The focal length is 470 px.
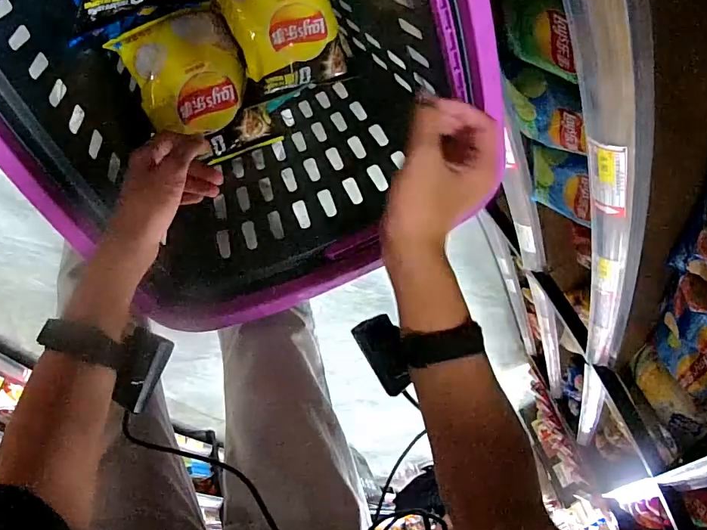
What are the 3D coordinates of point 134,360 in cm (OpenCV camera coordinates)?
(-16.9, 8.0, 33.3)

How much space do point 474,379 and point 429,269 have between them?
3.58 inches

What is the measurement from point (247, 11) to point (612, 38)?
410mm

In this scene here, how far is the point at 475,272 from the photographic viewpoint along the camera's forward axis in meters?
1.571

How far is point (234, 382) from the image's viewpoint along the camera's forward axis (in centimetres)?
56.7

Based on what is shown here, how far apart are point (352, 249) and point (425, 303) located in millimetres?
192

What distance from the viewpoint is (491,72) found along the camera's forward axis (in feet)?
1.243

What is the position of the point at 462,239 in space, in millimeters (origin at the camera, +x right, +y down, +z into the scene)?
(331, -70, 1378)

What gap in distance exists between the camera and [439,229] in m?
0.344

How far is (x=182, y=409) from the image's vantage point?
161.2 cm

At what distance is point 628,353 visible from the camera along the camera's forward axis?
2.455 ft

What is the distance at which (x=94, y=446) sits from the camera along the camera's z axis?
320mm

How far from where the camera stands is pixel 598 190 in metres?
0.390

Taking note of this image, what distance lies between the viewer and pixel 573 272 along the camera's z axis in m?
0.896

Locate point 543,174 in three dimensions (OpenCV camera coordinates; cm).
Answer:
(27.1, -11.9, 61.0)
